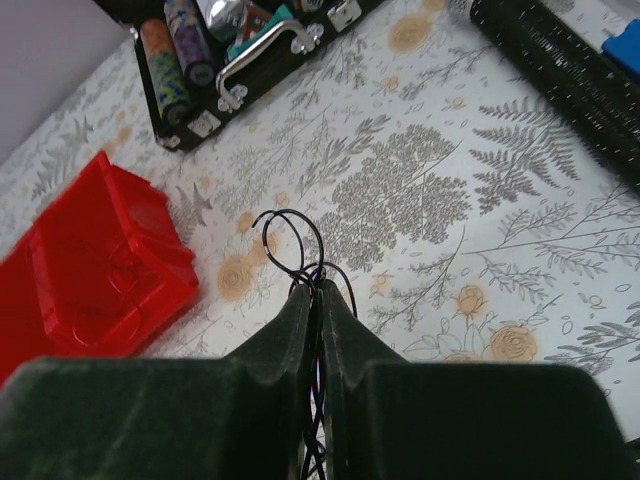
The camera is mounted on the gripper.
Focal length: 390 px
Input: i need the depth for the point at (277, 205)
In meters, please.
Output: Roughly 0.375 meters.
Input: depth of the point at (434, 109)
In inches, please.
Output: Maybe 12.8 inches.
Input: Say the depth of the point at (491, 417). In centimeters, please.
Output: I'd say 3.1 centimeters.
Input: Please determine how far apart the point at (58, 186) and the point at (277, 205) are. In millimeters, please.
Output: Roughly 402 millimeters in a straight line.
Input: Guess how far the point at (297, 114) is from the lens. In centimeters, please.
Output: The camera is 39.3 centimeters from the point at (297, 114).
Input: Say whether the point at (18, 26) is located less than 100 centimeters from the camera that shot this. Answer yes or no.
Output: Yes.
